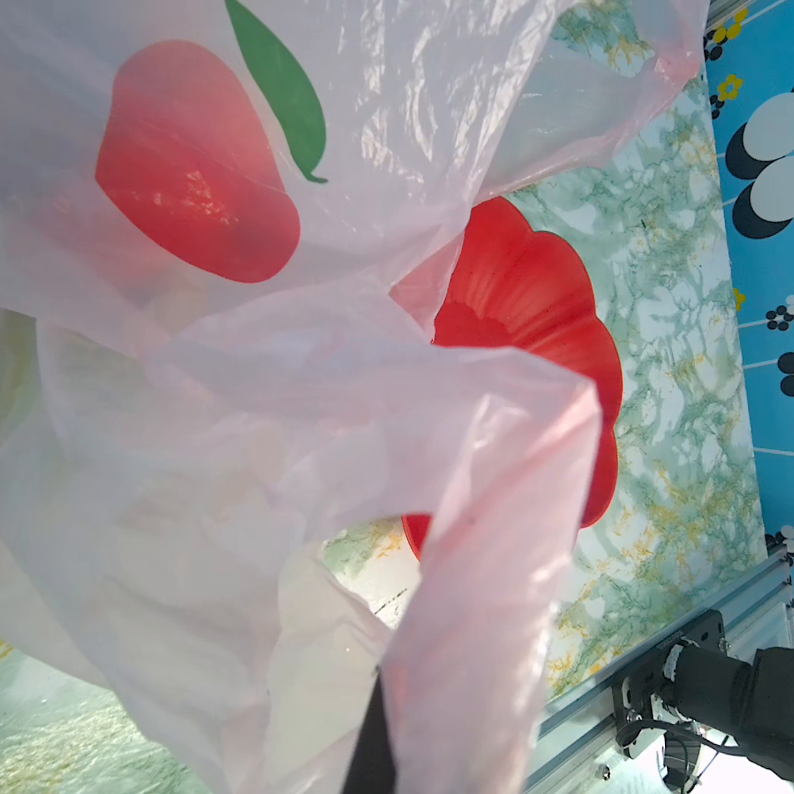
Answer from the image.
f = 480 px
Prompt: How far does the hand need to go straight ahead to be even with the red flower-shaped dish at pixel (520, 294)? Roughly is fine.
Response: approx. 316 millimetres

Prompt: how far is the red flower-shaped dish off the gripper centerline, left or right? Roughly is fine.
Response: right 98 millimetres

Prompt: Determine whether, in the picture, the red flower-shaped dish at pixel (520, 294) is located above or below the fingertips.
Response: above

